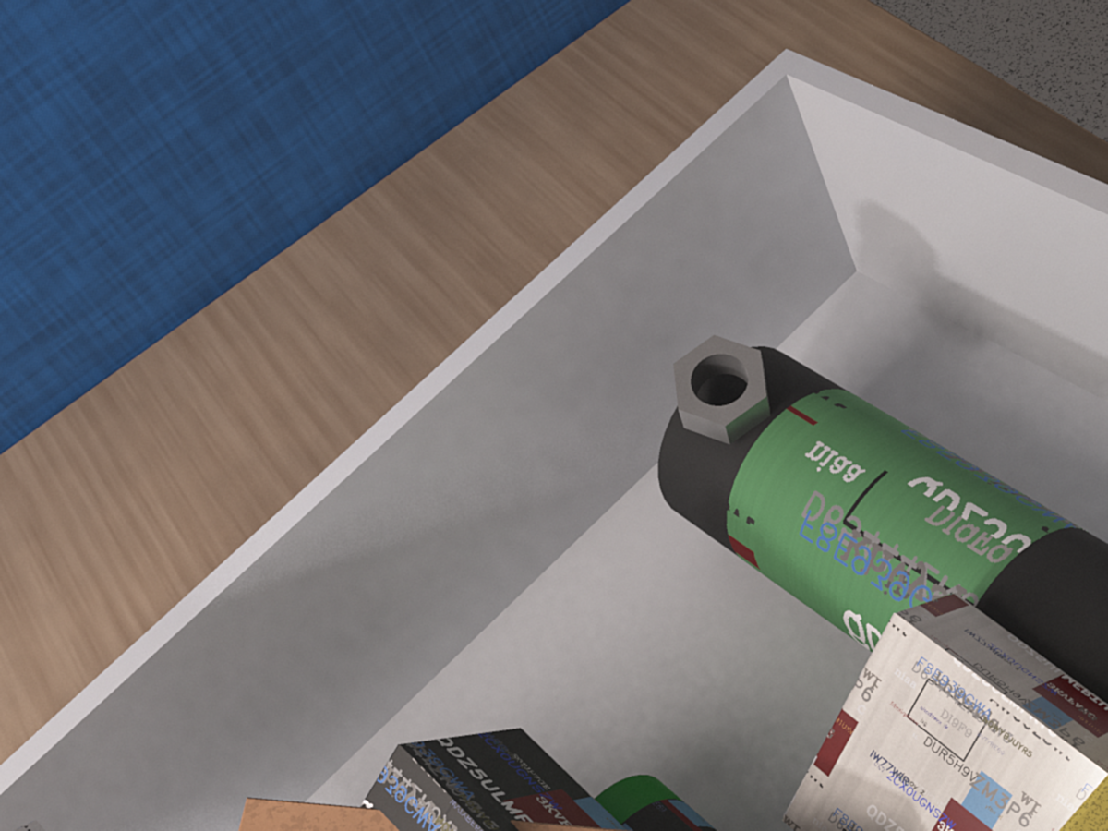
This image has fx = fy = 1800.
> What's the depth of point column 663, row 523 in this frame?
29.5 inches
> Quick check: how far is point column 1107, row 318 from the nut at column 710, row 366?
5.7 inches
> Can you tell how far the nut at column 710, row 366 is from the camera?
26.2 inches
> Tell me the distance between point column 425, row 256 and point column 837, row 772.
17.0 inches
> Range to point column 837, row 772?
22.1 inches
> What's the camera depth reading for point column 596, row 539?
29.8 inches
